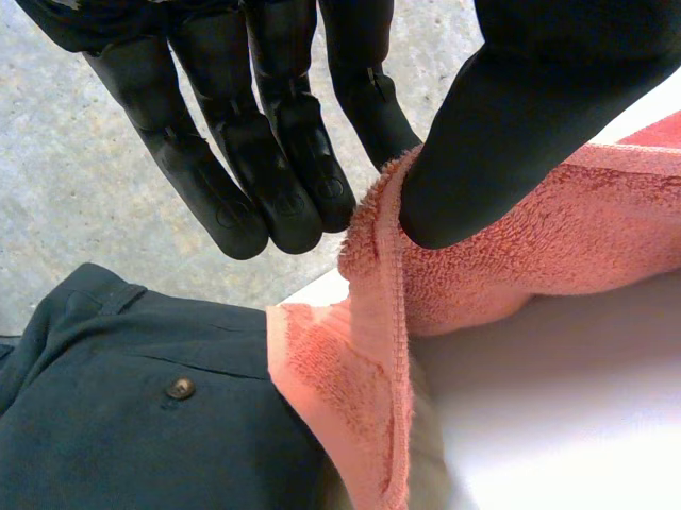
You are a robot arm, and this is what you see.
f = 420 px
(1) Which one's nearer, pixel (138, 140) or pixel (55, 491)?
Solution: pixel (55, 491)
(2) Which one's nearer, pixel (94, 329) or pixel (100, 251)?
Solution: pixel (94, 329)
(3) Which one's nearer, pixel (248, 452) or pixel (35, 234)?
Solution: pixel (248, 452)
